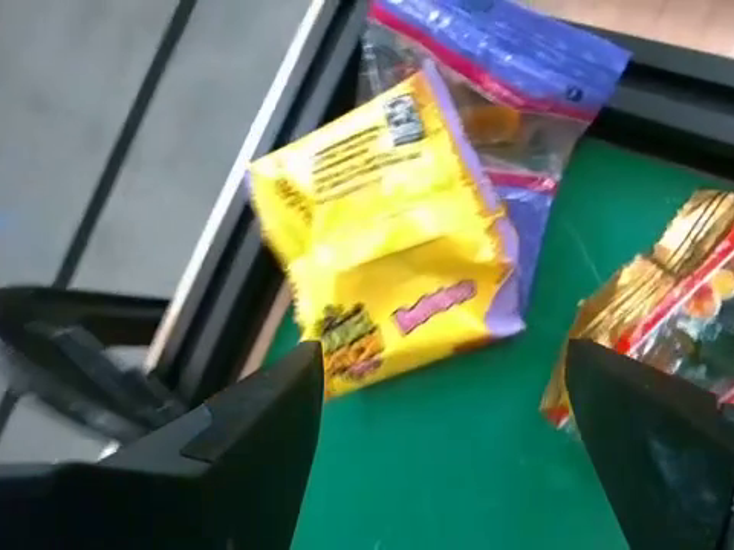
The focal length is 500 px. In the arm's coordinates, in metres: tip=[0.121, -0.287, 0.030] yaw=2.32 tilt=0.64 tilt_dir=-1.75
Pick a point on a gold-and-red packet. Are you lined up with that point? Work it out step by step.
Gold-and-red packet: pixel (719, 312)
Where the gripper would land if lowered straight down: (497, 356)
Offset right in the picture ≈ 0.055 m
Offset up in the picture ≈ 0.010 m
Picture right, in the arm's axes = (cos(yaw), sin(yaw)) = (cos(2.32), sin(2.32)) = (-0.681, 0.732)
Picture up, in the arm's axes = (-sin(yaw), cos(yaw)) = (-0.732, -0.681)
Move = offset right × picture right + offset up × picture up = 0.055 × (-0.681, 0.732) + 0.010 × (-0.732, -0.681) = (-0.045, 0.033) m
Goal = tip + move = (0.121, -0.287) + (-0.045, 0.033) = (0.076, -0.254) m
Length of the move = √((-0.045)² + 0.033²) = 0.056 m
Lined up (within 0.02 m)? 0.056 ≥ 0.02, so no
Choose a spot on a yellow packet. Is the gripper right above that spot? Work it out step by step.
Yellow packet: pixel (375, 222)
Where the gripper would land if lowered straight down: (497, 356)
Offset right in the picture ≈ -0.025 m
Offset up in the picture ≈ 0.036 m
Picture right, in the arm's axes = (cos(yaw), sin(yaw)) = (cos(2.32), sin(2.32)) = (-0.681, 0.732)
Picture up, in the arm's axes = (-sin(yaw), cos(yaw)) = (-0.732, -0.681)
Move = offset right × picture right + offset up × picture up = -0.025 × (-0.681, 0.732) + 0.036 × (-0.732, -0.681) = (-0.009, -0.043) m
Goal = tip + move = (0.121, -0.287) + (-0.009, -0.043) = (0.112, -0.330) m
Length of the move = √((-0.009)² + (-0.043)²) = 0.044 m
Lined up (within 0.02 m)? 0.044 ≥ 0.02, so no
